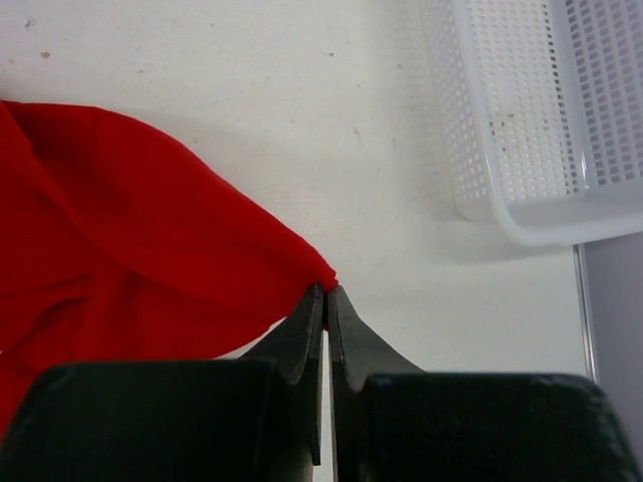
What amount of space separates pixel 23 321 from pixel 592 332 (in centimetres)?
56.6

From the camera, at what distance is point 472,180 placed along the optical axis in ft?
1.170

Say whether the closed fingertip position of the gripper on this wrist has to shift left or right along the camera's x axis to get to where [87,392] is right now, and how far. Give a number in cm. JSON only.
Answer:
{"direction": "left", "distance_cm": 1.9}

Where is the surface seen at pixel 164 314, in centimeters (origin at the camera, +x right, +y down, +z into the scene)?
(-12.5, 5.1, 29.8)

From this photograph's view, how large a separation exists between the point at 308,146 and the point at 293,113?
0.034 metres

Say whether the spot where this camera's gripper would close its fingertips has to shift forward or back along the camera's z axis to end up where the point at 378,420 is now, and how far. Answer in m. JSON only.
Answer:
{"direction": "back", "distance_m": 0.116}

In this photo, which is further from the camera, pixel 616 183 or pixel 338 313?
pixel 616 183

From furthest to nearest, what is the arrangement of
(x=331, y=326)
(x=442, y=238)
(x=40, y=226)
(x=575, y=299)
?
1. (x=575, y=299)
2. (x=442, y=238)
3. (x=40, y=226)
4. (x=331, y=326)

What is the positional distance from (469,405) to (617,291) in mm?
551

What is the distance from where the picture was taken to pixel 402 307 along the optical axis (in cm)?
39.3

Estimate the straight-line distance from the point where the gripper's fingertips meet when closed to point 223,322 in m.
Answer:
0.183

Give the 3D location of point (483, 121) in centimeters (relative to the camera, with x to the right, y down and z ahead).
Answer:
(12.2, -10.0, 31.0)

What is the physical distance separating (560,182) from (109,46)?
1.599ft

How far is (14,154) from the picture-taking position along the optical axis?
10.94 inches

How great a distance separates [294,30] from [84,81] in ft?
0.636

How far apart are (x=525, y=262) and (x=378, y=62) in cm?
27.1

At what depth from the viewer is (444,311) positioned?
40.7cm

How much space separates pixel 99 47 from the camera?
33.0cm

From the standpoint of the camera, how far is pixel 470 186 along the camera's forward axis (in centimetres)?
36.5

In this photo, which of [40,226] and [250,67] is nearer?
[40,226]

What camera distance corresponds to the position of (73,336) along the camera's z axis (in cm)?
29.0

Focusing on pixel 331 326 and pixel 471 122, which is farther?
pixel 471 122

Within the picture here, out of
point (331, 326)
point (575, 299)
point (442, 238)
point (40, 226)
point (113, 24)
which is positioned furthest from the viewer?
point (575, 299)

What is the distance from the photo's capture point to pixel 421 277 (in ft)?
1.319

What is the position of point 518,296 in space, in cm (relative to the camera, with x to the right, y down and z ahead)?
(21.0, 5.5, 43.6)

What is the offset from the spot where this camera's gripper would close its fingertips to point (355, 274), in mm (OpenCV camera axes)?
(26, 8, 232)

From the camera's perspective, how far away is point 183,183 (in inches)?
9.97
